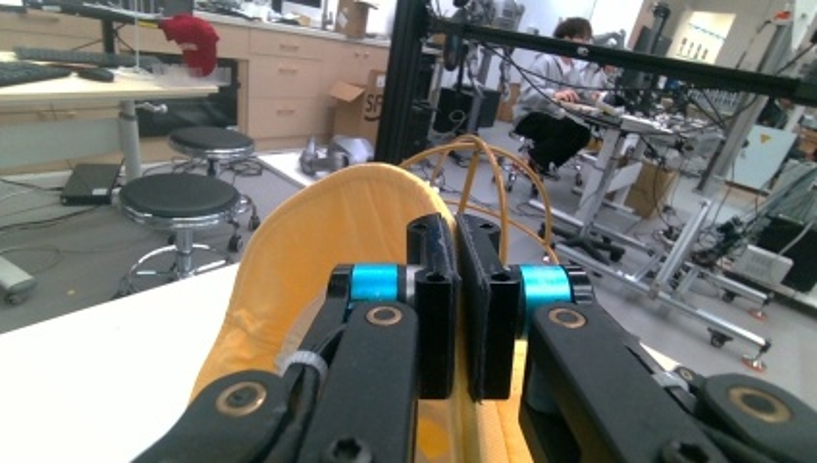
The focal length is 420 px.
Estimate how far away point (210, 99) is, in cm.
266.0
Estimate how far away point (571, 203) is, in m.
3.360
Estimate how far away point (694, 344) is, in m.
1.933
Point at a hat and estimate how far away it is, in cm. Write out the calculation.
Position in the image: (185, 27)
Endpoints: (182, 49), (212, 28)
Apparent size = √((212 − 182)² + (49 − 28)²) = 37 px
Physical size ≈ 13.4 cm
Depth = focal length × physical size ÷ apparent size = 420 × 13.4 ÷ 37 = 152.1 cm
